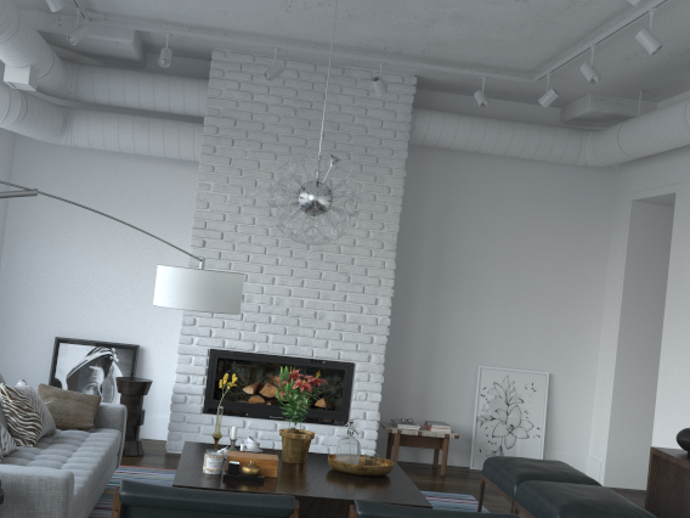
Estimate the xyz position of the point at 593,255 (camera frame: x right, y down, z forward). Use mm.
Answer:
(2209, -27, 9513)

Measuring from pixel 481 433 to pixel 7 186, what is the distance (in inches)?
177

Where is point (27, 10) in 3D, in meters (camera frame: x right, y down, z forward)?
(-2.35, -1.84, 8.02)

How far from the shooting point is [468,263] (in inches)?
370

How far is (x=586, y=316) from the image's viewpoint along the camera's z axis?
31.2 feet

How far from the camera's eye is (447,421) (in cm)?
937

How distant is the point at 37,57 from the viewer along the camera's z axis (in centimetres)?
741

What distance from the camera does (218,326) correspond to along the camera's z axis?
28.2 feet

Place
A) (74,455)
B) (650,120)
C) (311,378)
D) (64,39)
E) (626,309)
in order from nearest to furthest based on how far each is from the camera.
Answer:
(74,455), (311,378), (650,120), (64,39), (626,309)

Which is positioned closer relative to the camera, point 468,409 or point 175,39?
point 175,39

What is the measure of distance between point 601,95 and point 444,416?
3041 millimetres

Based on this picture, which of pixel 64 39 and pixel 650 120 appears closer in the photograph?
pixel 650 120

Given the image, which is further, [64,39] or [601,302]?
[601,302]

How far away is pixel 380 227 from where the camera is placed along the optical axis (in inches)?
344

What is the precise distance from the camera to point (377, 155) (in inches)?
344

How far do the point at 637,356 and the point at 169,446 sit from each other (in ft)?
13.0

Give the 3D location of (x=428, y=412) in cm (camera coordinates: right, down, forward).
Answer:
(72, 133, 935)

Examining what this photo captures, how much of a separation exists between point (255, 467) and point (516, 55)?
364cm

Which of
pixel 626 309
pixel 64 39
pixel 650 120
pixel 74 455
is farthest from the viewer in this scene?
pixel 626 309

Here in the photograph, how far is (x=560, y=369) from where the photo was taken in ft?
31.1

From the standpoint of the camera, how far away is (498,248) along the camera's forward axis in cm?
943

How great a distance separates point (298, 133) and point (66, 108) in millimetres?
1852

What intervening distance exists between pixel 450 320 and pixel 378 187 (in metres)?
1.44
